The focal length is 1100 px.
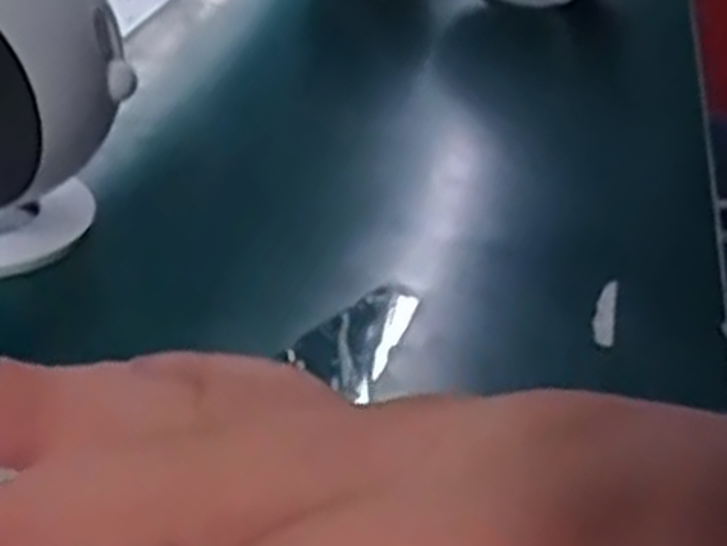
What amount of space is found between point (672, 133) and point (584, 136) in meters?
0.061

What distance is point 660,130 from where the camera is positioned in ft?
2.054

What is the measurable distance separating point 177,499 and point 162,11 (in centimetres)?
59.3

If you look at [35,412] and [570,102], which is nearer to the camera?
[35,412]

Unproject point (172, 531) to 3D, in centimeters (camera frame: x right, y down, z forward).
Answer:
(-2.1, 2.8, 12.2)

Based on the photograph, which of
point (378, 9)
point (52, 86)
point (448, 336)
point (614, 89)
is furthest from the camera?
point (378, 9)

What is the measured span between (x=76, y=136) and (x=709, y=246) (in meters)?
0.280

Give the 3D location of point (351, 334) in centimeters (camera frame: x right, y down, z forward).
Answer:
(-0.5, 2.4, 42.4)

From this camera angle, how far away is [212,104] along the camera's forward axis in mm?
660

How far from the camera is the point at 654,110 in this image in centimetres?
63.6

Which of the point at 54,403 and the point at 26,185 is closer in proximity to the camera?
the point at 54,403

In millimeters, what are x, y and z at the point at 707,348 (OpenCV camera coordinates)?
(138, 30, 443)

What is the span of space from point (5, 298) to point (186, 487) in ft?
1.135

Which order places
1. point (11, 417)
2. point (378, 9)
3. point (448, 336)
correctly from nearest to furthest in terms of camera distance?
1. point (11, 417)
2. point (448, 336)
3. point (378, 9)

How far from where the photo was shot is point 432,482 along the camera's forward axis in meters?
0.125

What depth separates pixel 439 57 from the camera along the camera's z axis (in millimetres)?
730

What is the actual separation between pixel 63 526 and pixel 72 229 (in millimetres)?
359

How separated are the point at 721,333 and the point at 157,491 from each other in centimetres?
36.7

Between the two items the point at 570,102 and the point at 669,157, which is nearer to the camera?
the point at 669,157

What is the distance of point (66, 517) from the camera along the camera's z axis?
11.9 centimetres

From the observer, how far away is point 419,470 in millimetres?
127

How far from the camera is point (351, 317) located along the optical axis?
43.3cm

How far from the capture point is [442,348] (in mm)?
434
